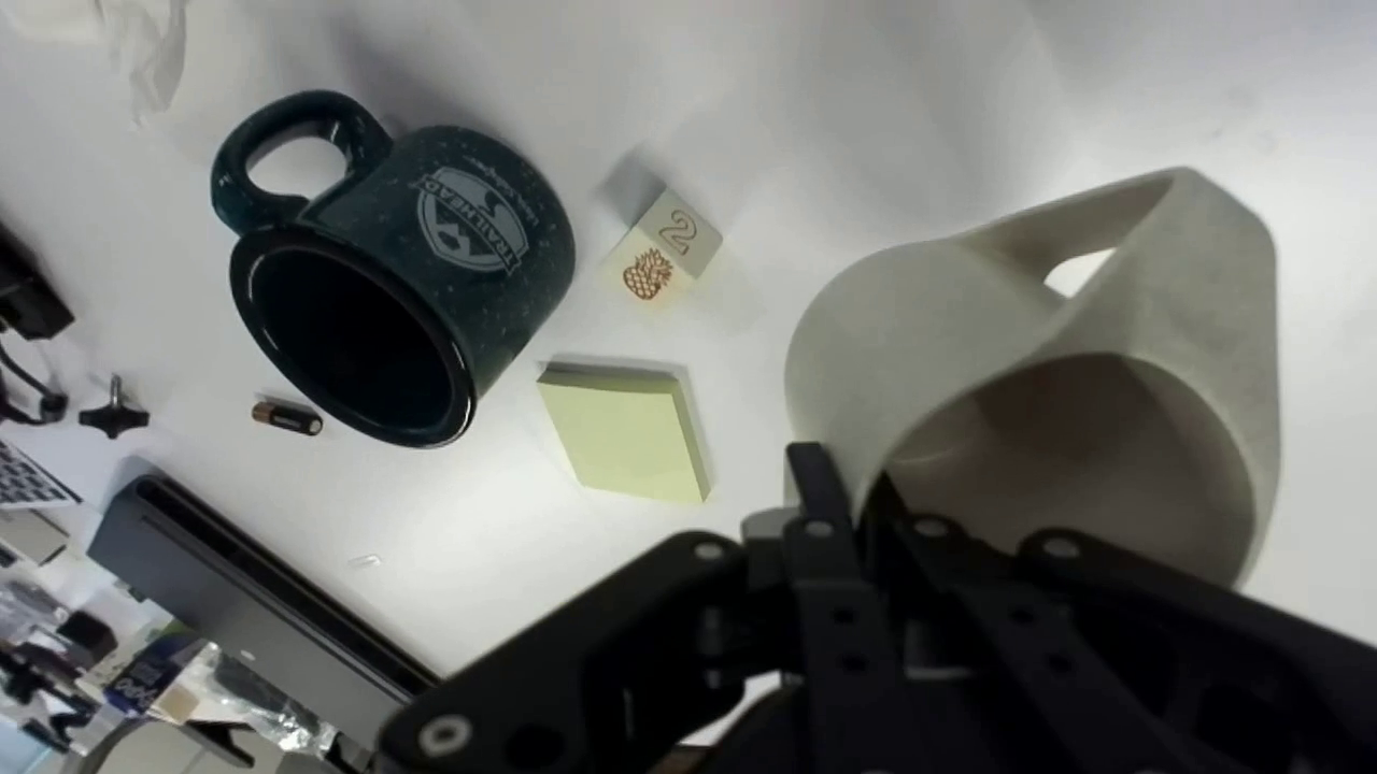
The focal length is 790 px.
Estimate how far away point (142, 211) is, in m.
0.458
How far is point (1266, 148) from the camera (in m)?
0.230
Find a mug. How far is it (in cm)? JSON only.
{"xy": [403, 275], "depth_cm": 26.8}
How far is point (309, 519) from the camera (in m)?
0.671
